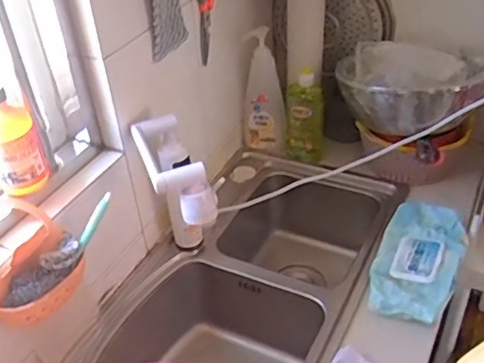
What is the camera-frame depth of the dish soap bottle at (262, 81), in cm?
120.3
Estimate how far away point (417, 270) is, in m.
0.911
